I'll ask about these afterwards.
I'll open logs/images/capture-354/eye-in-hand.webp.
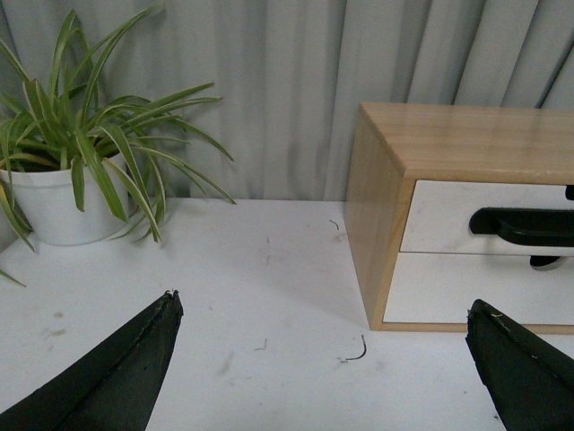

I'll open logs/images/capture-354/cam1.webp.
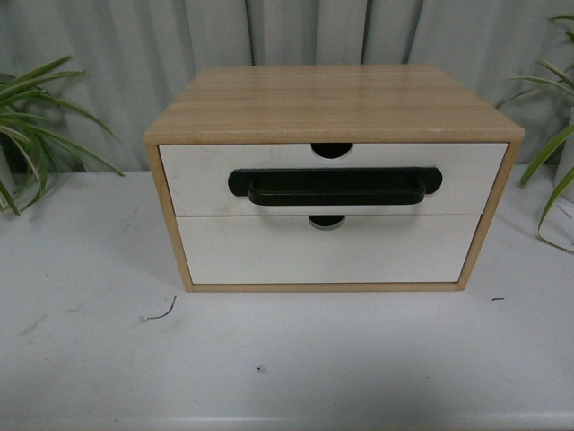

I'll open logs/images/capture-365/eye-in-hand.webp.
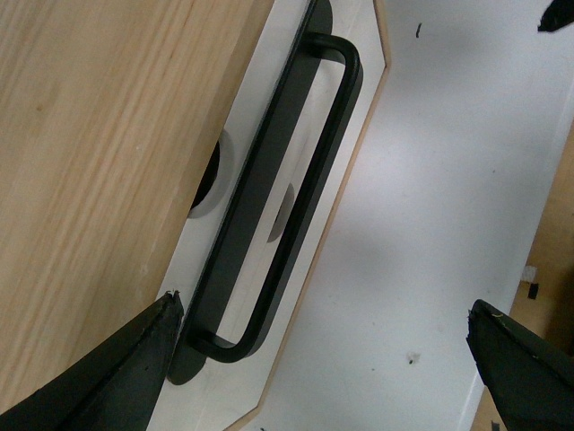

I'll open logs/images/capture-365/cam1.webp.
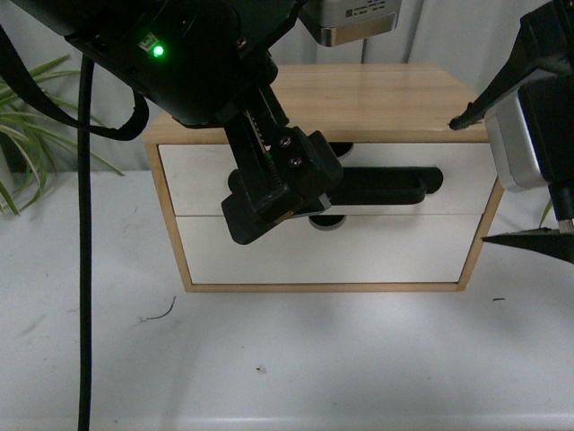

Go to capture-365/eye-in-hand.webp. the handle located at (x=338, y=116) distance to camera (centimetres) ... 18
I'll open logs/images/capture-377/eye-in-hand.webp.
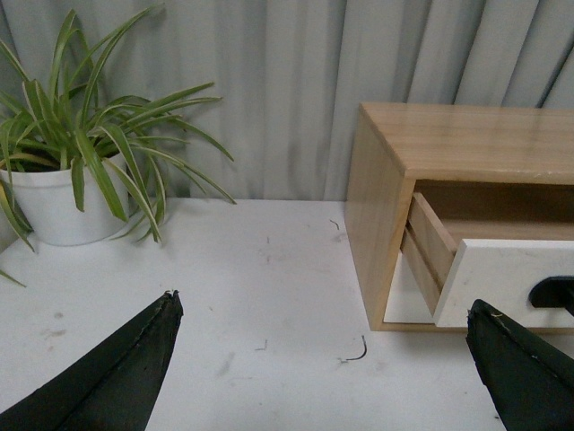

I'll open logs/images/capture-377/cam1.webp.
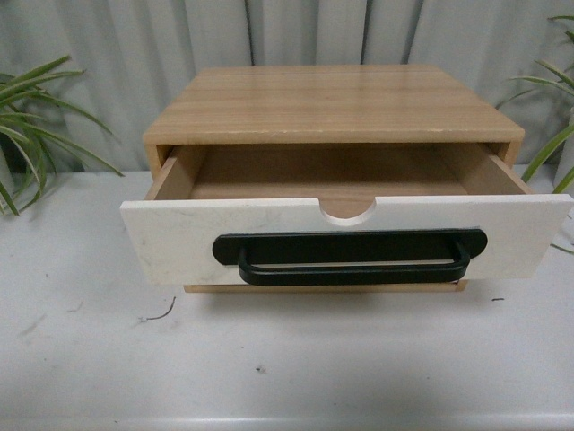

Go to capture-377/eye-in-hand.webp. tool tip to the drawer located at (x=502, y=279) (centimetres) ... 21
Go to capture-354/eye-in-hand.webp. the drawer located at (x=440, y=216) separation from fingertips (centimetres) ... 28
